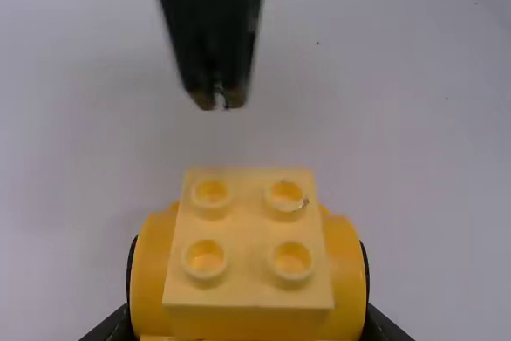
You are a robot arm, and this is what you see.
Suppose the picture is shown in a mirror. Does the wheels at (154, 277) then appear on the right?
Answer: Yes.
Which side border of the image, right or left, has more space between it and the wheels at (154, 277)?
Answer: Right.
